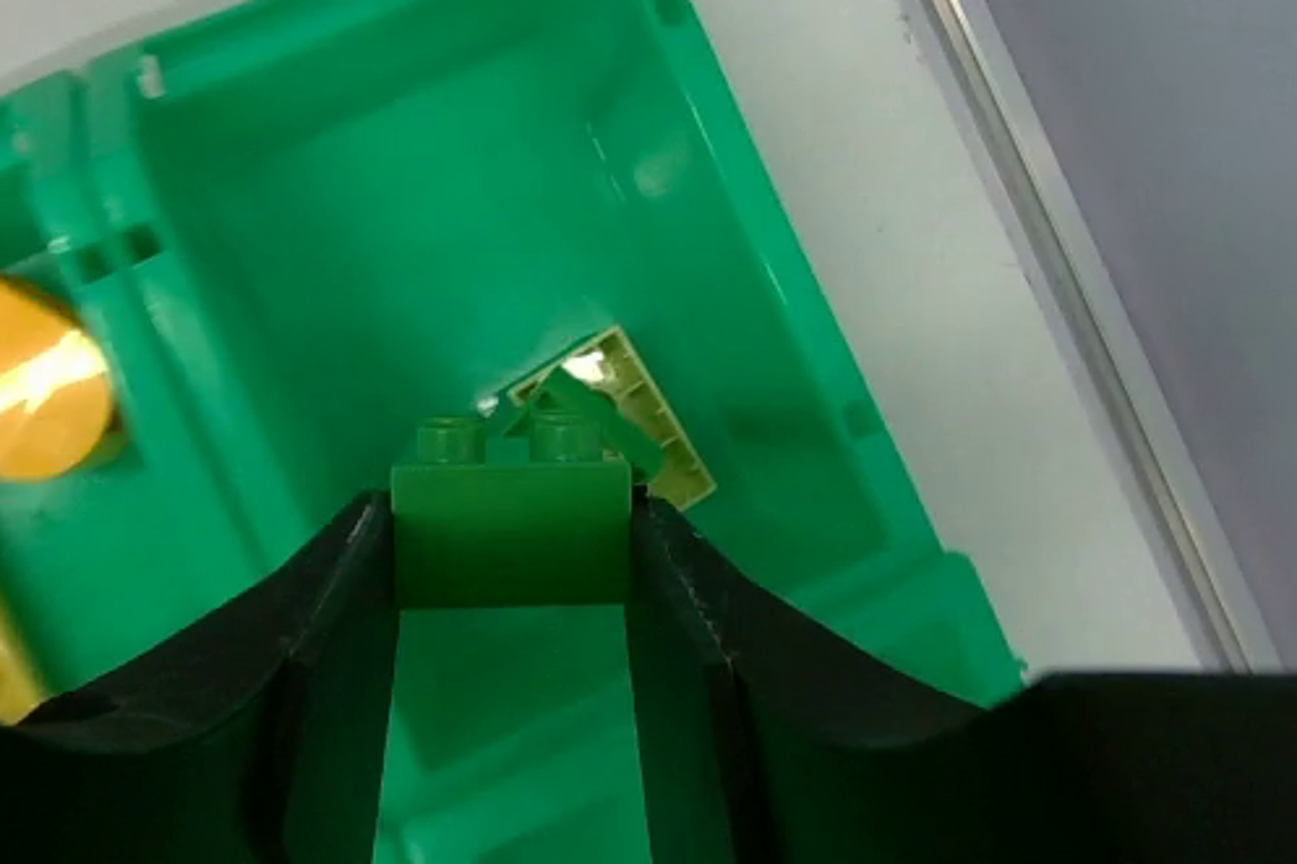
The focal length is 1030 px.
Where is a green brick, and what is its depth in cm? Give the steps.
Pixel: (512, 531)
Opposite edges: (395, 514), (630, 505)
Size in the image = sqrt((630 - 395)**2 + (514 - 505)**2) = 235 px
Physical size ~ 3.2 cm
Distance from the camera = focal length * physical size / size in the image = 1030 * 3.2 / 235 = 14.0 cm
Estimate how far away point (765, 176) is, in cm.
20.0
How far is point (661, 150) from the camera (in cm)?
22.7
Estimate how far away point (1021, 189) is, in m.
0.294
